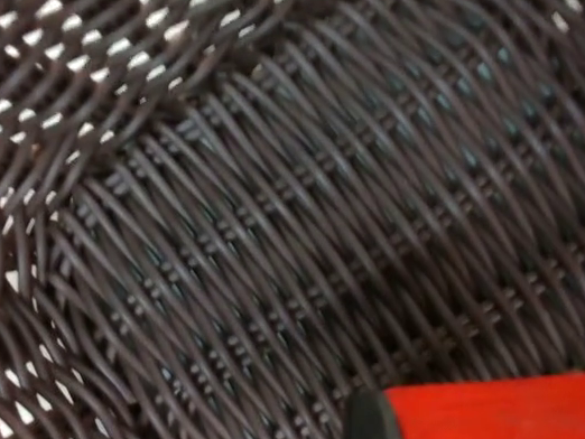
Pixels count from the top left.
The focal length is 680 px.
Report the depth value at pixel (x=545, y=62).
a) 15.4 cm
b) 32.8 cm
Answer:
a) 15.4 cm
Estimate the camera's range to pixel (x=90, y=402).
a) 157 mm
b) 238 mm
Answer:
a) 157 mm
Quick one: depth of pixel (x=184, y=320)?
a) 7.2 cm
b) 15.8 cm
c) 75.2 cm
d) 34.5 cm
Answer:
b) 15.8 cm
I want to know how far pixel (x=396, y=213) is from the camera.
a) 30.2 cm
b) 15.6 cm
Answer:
b) 15.6 cm
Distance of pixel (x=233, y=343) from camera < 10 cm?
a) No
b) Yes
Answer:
a) No
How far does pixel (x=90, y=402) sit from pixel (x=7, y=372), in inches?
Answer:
0.8 in
